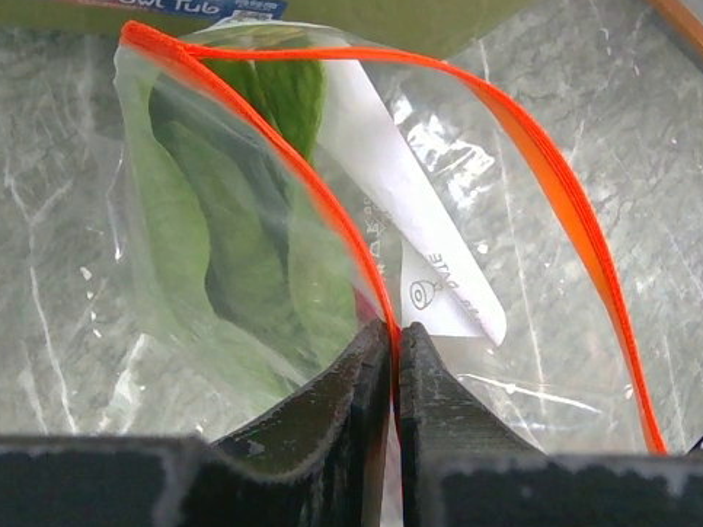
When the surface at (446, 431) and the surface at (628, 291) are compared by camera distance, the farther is the surface at (628, 291).
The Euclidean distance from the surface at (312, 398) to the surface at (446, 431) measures twenty-four millimetres.
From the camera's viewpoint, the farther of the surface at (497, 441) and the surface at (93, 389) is the surface at (93, 389).
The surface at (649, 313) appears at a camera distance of four hundred sixty-seven millimetres.
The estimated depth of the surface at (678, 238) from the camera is four hundred ninety-one millimetres.
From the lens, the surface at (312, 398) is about ninety-seven millimetres away.
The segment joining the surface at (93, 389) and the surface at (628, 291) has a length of three hundred sixty-seven millimetres.
